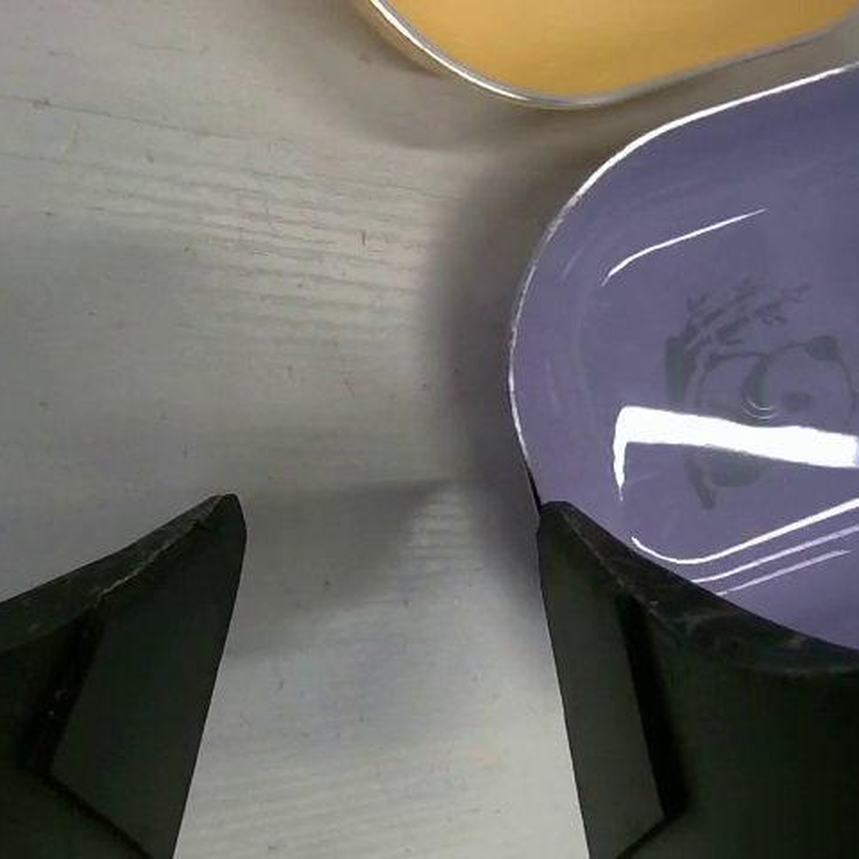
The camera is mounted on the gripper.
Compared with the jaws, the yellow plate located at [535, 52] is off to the right.
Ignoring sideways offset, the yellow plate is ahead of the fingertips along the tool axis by 3.1 inches.
